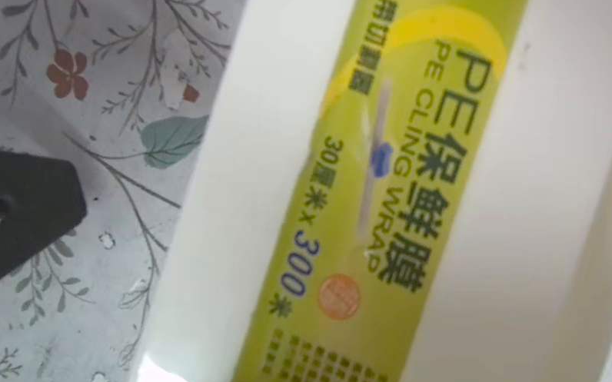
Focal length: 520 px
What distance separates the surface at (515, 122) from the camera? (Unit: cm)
8.6 cm
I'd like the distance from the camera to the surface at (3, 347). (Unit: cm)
23.5 cm
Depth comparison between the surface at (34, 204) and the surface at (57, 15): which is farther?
the surface at (57, 15)
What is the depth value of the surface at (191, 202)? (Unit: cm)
10.5 cm
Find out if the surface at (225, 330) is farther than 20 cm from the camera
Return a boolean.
false
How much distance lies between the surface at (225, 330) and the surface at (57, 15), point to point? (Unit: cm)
17.3 cm
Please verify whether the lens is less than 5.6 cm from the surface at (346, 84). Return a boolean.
false
